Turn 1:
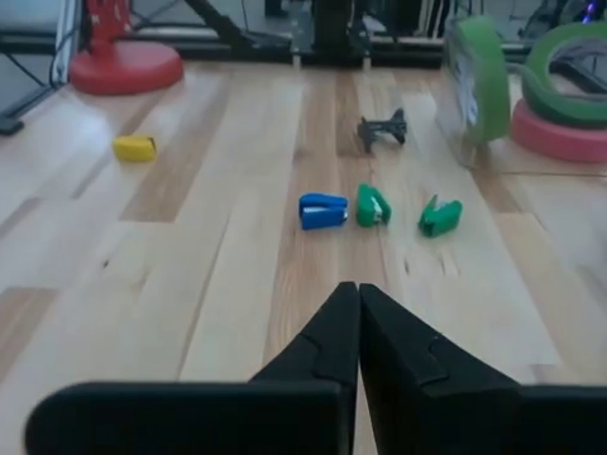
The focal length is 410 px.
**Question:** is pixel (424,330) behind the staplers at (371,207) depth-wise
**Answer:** No

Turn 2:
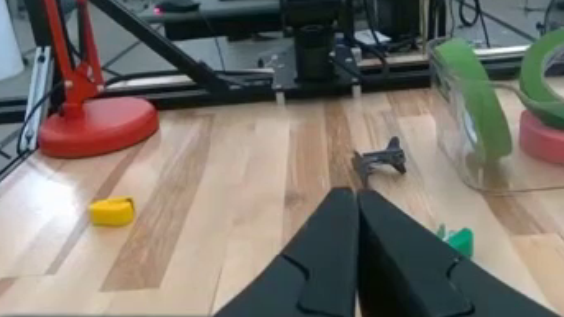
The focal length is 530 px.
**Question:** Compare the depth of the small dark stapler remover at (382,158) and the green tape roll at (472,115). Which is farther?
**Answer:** small dark stapler remover

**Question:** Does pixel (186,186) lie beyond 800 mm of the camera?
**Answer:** No

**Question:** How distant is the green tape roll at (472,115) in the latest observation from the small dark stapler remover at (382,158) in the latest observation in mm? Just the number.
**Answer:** 102

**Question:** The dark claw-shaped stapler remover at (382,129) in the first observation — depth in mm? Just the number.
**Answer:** 437

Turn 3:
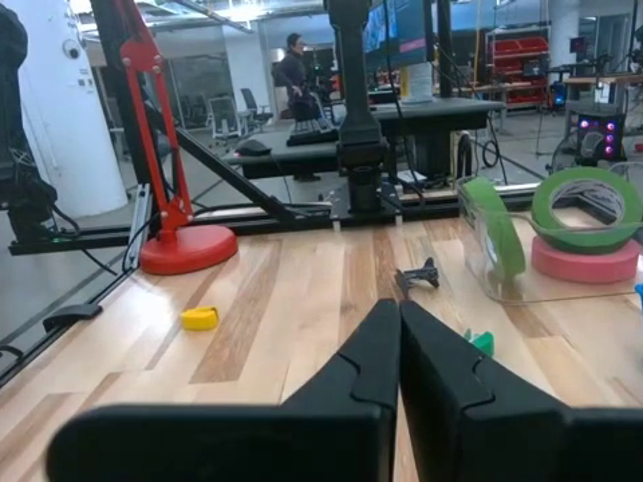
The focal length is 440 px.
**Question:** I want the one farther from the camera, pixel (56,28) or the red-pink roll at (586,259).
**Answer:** pixel (56,28)

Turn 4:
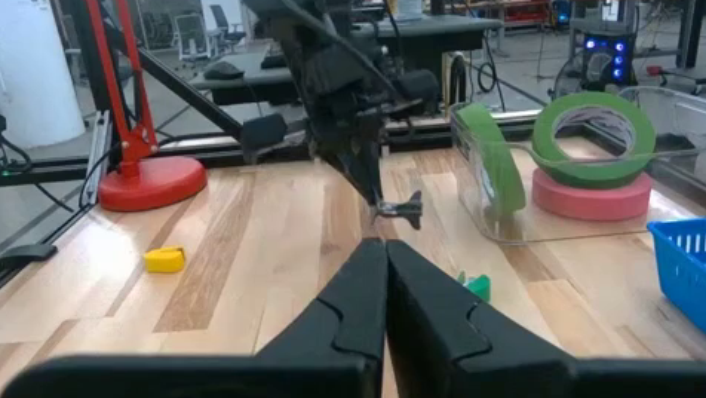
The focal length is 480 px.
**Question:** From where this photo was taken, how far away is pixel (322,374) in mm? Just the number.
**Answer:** 35

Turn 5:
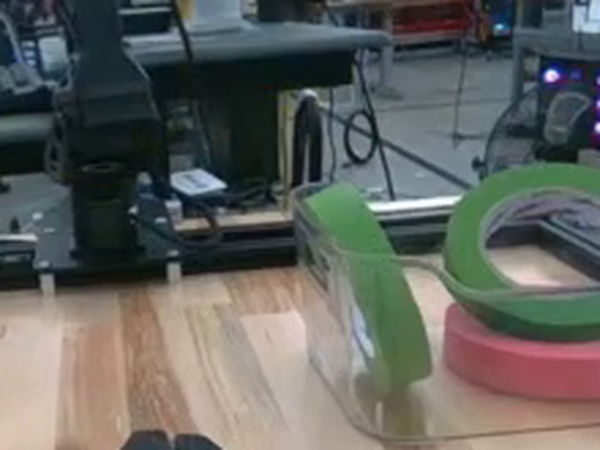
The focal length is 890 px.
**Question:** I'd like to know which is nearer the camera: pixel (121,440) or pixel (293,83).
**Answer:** pixel (121,440)

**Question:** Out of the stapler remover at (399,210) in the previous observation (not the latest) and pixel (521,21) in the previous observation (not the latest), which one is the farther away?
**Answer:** pixel (521,21) in the previous observation (not the latest)

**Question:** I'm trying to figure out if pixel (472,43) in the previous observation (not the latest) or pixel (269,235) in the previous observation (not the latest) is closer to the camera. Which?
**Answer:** pixel (269,235) in the previous observation (not the latest)

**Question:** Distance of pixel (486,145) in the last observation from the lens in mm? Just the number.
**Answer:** 3971

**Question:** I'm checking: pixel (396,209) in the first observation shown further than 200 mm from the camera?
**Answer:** Yes

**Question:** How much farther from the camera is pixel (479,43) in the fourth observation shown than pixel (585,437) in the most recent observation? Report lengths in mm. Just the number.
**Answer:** 671

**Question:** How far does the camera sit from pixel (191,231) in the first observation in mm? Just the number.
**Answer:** 324

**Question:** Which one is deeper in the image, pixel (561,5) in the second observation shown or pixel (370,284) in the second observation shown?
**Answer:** pixel (561,5) in the second observation shown

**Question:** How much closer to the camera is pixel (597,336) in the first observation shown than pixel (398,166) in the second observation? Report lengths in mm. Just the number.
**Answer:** 272

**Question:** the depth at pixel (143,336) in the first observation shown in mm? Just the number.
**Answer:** 247

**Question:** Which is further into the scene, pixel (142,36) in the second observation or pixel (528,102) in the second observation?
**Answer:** pixel (142,36) in the second observation

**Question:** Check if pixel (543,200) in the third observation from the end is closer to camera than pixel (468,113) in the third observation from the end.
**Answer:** Yes

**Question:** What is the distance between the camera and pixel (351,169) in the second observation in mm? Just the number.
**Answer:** 539

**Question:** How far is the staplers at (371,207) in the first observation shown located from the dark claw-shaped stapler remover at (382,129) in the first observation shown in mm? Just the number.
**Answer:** 148

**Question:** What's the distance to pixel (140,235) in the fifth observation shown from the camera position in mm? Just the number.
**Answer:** 774

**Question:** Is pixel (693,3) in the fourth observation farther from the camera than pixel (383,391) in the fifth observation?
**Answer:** Yes

